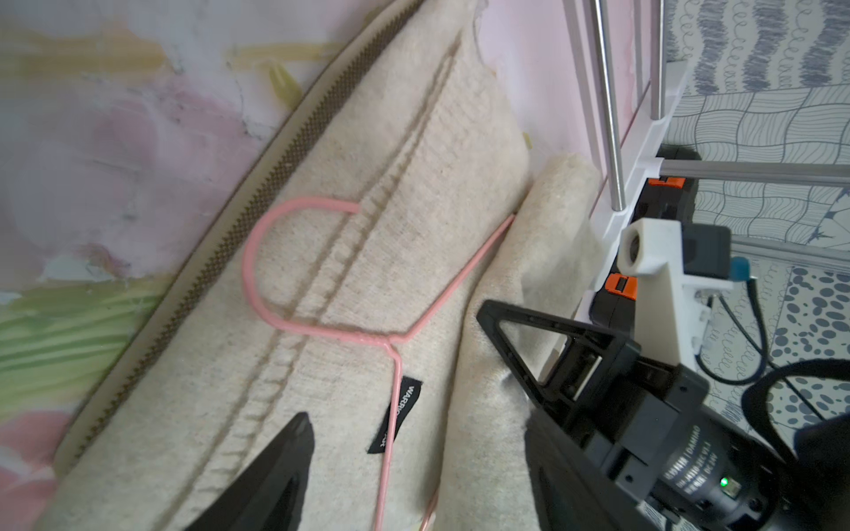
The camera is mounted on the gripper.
Distance from the jaw tips to the black label along the approach axis?
(1) 50 mm
(2) 32 mm
(3) 78 mm
(4) 20 mm
Answer:
3
My fingers vs the black label: how far apart, left to right in mm?
Answer:
Left 5 mm.
